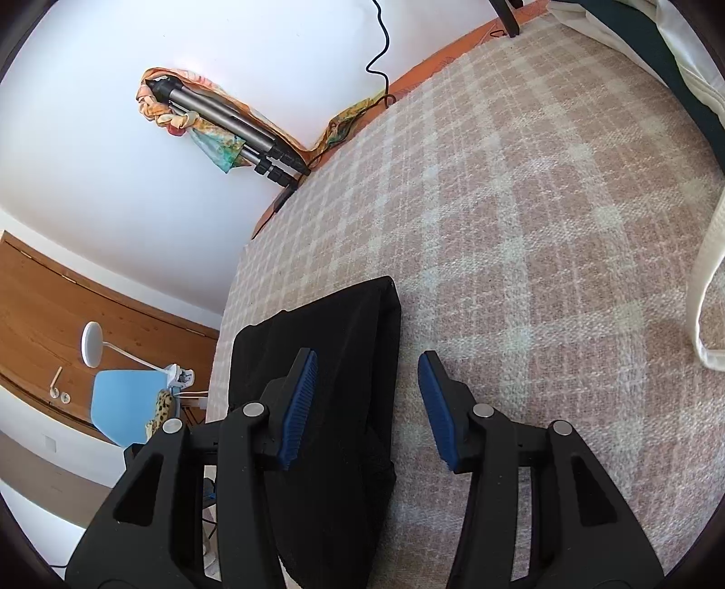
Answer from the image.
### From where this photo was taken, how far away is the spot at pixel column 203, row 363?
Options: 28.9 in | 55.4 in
55.4 in

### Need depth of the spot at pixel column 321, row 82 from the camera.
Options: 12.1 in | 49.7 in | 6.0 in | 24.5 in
12.1 in

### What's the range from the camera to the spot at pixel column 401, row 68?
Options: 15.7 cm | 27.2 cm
27.2 cm

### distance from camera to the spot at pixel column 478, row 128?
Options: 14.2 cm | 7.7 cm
14.2 cm

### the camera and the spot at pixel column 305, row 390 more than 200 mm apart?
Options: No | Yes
No

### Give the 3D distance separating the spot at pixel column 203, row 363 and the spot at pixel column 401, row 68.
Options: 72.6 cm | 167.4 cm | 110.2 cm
167.4 cm

